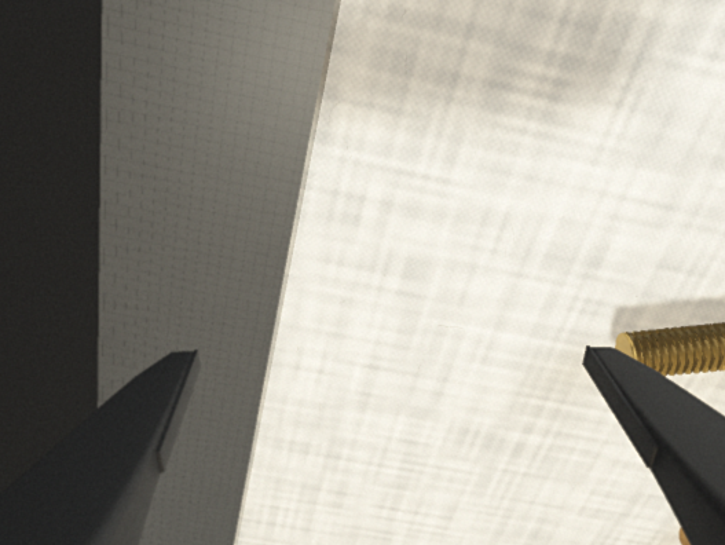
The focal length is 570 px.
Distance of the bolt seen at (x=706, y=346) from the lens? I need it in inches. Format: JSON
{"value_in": 9.2}
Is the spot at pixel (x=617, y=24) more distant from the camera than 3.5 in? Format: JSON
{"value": true}
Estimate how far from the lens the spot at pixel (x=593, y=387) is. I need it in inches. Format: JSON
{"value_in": 10.8}
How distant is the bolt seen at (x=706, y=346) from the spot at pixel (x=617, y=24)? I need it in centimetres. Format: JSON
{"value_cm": 12.9}
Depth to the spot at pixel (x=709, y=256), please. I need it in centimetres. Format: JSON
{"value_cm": 24.2}
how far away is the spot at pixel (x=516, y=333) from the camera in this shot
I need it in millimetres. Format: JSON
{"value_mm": 259}
